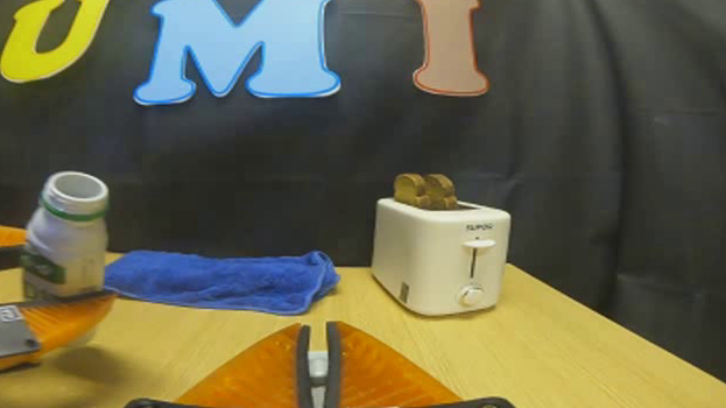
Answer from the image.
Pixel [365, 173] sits 25 inches from the camera.
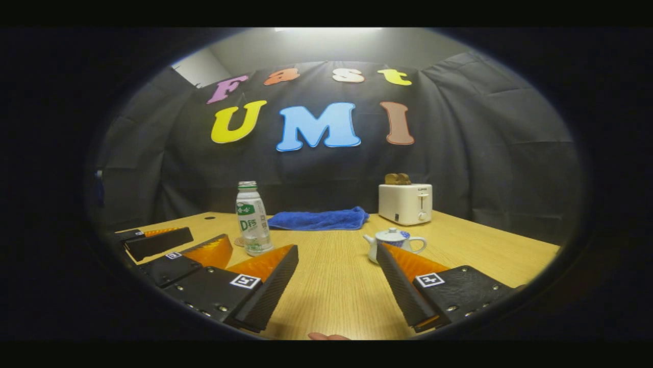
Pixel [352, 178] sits 27 inches from the camera.
